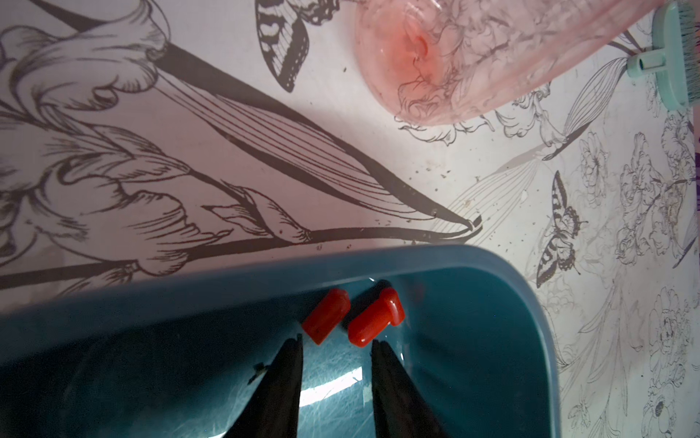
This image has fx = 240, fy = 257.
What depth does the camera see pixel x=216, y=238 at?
3.7 inches.
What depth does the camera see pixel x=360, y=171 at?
4.7 inches.
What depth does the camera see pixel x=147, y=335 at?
3.4 inches.
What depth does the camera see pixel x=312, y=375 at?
4.3 inches.
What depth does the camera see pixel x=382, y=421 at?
3.1 inches.
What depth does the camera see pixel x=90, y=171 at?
3.1 inches.
